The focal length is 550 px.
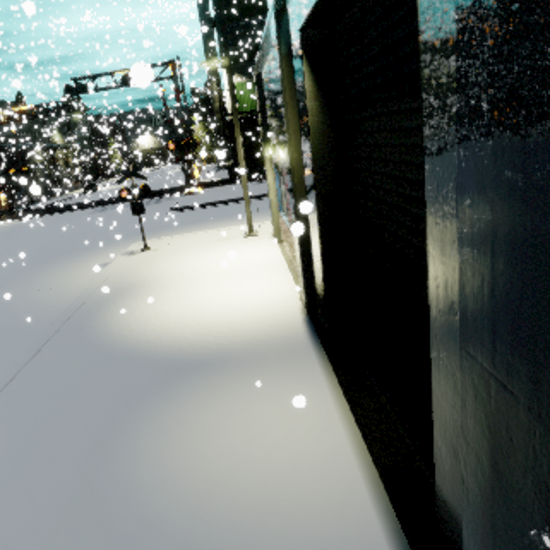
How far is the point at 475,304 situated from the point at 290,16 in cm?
741

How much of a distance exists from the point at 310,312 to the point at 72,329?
485 cm

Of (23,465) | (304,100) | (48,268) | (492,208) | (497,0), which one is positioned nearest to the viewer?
(497,0)

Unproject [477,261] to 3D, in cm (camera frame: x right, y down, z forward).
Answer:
(76, -4, 220)

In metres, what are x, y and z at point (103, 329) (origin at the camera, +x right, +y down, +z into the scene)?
(-3.41, 1.11, 10.49)

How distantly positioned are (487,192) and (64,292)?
49.7 ft

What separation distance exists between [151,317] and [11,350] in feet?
9.98

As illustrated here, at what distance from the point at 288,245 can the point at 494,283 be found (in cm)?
1290

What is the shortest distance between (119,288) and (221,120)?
38207 mm

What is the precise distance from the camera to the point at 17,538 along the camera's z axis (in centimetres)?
454

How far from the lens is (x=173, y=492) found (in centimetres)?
501

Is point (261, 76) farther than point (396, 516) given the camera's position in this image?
Yes

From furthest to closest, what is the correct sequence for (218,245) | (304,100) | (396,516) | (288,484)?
(218,245) > (304,100) > (288,484) > (396,516)

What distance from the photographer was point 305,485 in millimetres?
4943

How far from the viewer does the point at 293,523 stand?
4.46 meters

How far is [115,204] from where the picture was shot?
4258 cm

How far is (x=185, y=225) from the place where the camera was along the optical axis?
26169 millimetres

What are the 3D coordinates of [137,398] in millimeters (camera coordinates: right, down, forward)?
(-1890, 1700, 7210)

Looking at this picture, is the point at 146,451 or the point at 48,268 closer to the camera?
the point at 146,451

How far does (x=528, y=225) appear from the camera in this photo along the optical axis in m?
1.79

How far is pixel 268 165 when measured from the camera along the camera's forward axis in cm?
1707

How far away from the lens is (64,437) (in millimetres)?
6314

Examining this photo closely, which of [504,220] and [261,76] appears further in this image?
[261,76]
